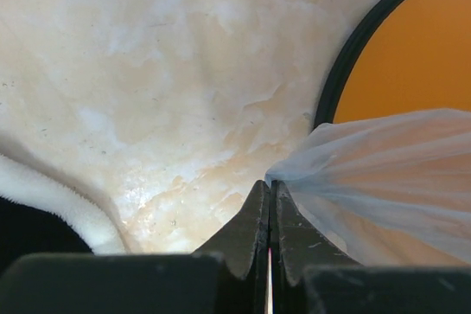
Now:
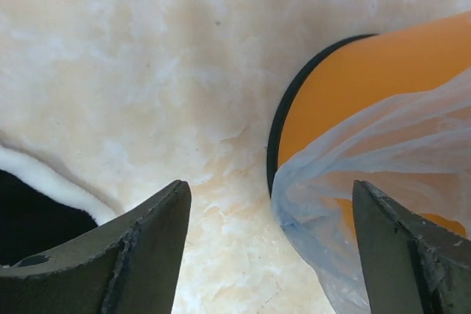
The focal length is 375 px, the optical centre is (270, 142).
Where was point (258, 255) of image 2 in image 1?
hidden
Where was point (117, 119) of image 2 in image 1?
[96, 78]
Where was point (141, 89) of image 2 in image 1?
[130, 31]
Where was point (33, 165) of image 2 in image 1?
out of view
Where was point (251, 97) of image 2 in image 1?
[289, 43]
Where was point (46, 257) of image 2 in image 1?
on the gripper
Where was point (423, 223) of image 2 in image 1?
on the gripper
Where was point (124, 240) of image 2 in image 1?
on the gripper
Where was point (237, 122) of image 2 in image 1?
[268, 79]
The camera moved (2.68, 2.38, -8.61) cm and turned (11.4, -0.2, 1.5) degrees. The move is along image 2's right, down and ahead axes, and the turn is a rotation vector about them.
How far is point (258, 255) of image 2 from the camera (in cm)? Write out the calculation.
Match in image 1: hidden, so can't triangulate
Depth by eye: about 32.2 cm
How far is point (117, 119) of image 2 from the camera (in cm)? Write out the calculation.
Match in image 1: (96, 78)
Lens distortion: small
Corrected for the turn = (96, 78) rotated by (-11.4, 0.2, -1.5) degrees = (99, 158)
Parallax in y = 158 - 119 = 39 px
Pixels from centre = 158 - 142 = 16 px
Depth = (focal length * move down - pixels from centre * move ahead) / parallax = (375 * 2.38 - 16 * (-8.61)) / 39 = (892.5 - (-137.76)) / 39 = 1030.26 / 39 = 26.4 cm
